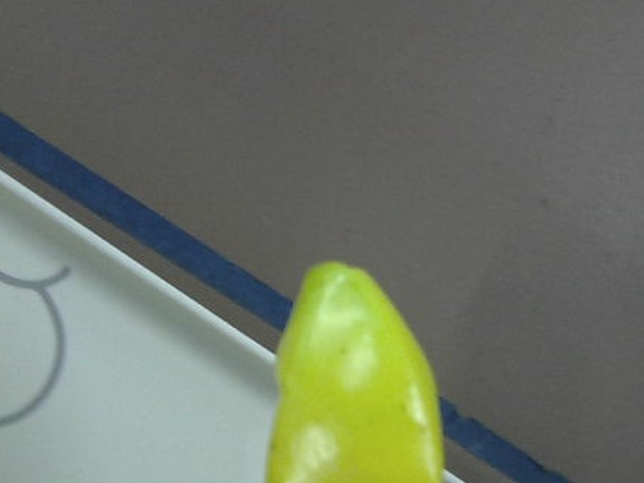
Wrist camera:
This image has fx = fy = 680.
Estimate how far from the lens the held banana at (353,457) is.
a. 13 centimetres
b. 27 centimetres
a. 13 centimetres
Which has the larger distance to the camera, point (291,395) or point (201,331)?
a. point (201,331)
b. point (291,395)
a. point (201,331)
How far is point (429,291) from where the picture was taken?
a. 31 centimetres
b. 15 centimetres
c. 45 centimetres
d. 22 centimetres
d. 22 centimetres
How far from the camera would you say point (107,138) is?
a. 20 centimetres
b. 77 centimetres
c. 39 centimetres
a. 20 centimetres
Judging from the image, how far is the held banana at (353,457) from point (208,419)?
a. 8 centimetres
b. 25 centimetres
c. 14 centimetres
a. 8 centimetres
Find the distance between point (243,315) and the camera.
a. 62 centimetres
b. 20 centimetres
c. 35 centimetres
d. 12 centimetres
b. 20 centimetres
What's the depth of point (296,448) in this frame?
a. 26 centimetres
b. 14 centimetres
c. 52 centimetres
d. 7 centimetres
b. 14 centimetres
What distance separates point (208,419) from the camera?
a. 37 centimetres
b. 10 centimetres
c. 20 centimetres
c. 20 centimetres
